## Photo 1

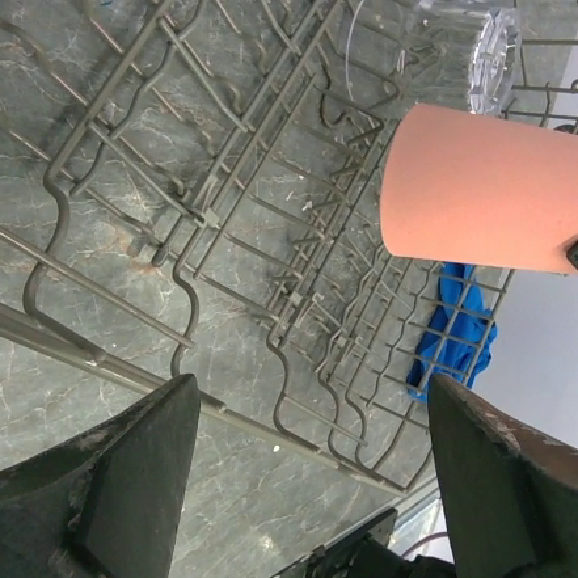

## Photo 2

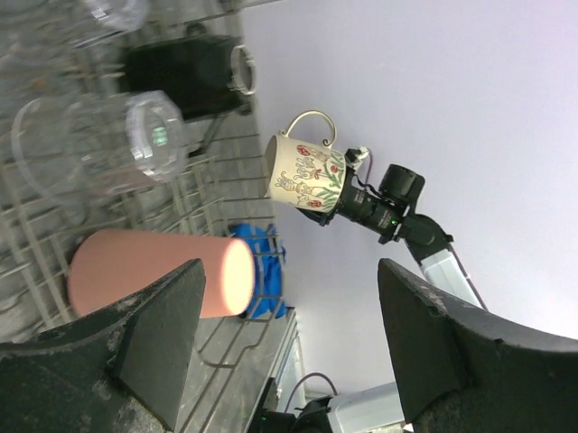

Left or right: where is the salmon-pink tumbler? Left
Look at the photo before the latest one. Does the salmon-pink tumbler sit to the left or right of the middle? Right
